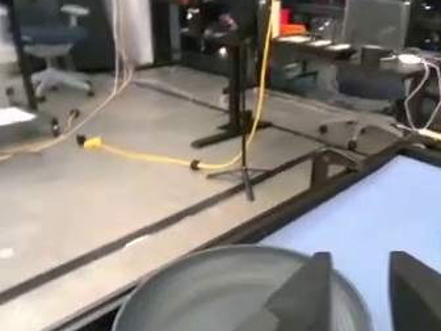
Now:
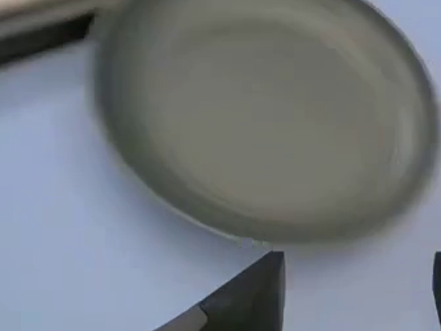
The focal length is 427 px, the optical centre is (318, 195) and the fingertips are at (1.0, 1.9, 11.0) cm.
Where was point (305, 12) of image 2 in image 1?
[251, 270]
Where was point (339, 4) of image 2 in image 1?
[273, 258]
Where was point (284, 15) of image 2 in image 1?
[238, 276]
